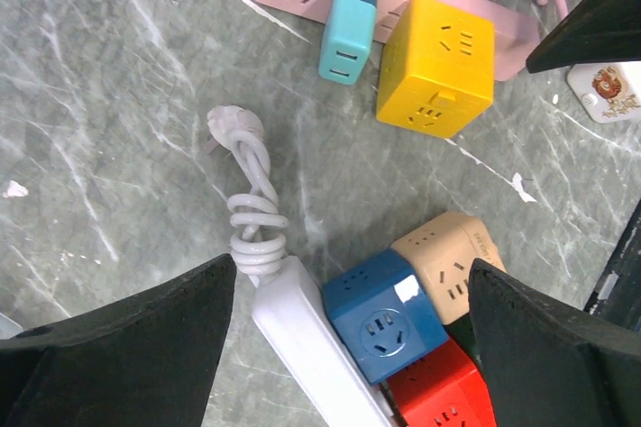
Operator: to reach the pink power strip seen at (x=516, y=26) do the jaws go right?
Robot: yes
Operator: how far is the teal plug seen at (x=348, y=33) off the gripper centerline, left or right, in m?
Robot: left by 0.006 metres
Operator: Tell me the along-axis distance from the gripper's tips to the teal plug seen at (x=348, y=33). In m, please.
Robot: 0.141 metres
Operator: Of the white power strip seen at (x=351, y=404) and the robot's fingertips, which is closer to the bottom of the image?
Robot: the white power strip seen at (x=351, y=404)
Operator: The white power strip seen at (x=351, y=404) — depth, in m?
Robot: 0.222 metres
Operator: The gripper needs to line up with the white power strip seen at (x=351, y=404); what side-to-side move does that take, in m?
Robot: left by 0.003 metres
